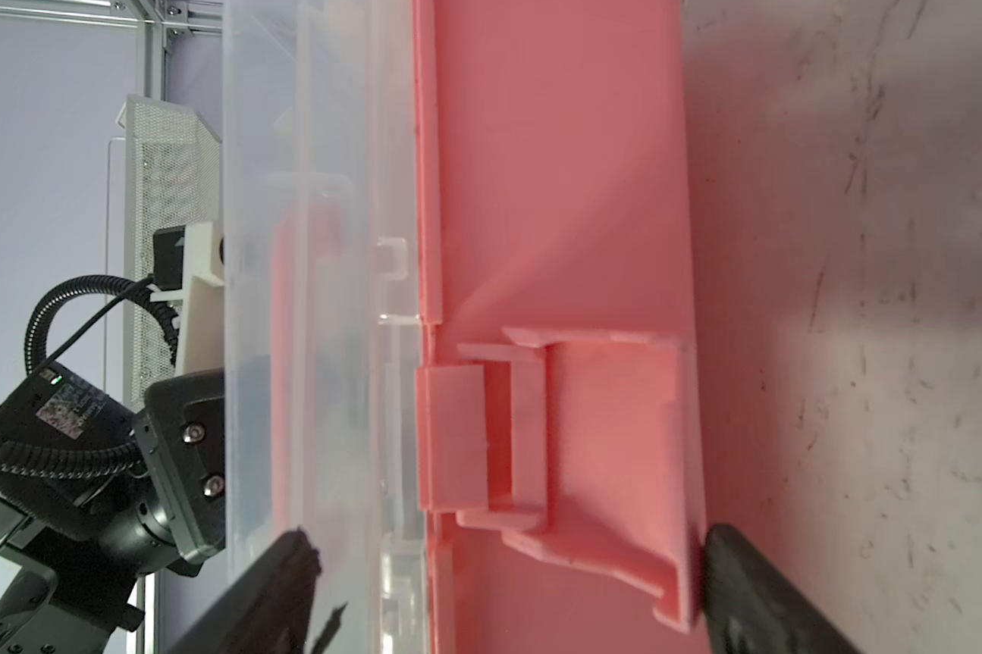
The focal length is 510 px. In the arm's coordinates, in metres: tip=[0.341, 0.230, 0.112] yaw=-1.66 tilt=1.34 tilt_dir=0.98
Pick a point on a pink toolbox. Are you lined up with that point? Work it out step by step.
Pink toolbox: pixel (462, 342)
Where the gripper would land if lowered straight down: (504, 557)
Offset right in the image ~ -0.002 m
Offset up in the image ~ 0.037 m
Image right, in the arm's axes = (cos(yaw), sin(yaw)) = (cos(-1.66), sin(-1.66)) = (-0.089, -0.996)
Image up, in the arm's axes = (-sin(yaw), cos(yaw)) = (0.996, -0.089)
Move = offset right * image right + offset up * image up = -0.002 * (-0.089, -0.996) + 0.037 * (0.996, -0.089) = (0.037, -0.001) m
Goal = tip + move = (0.341, 0.230) + (0.037, -0.001) = (0.378, 0.229) m
Length of the move = sqrt(0.037**2 + (-0.001)**2) = 0.037 m
Lined up (within 0.02 m)? 0.037 >= 0.02, so no
